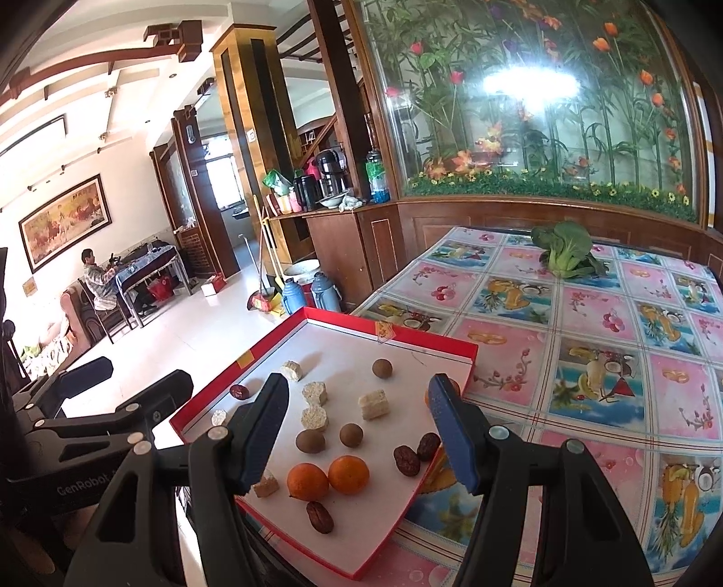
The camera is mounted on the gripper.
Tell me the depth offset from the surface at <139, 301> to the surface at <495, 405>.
-260.4 cm.

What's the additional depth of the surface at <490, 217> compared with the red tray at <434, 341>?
88.5 cm.

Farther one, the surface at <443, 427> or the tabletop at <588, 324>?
The tabletop at <588, 324>.

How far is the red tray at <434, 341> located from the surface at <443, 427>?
23.2 cm.

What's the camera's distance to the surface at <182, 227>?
362.2 cm.

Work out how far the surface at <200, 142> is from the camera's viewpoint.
271.6 cm.

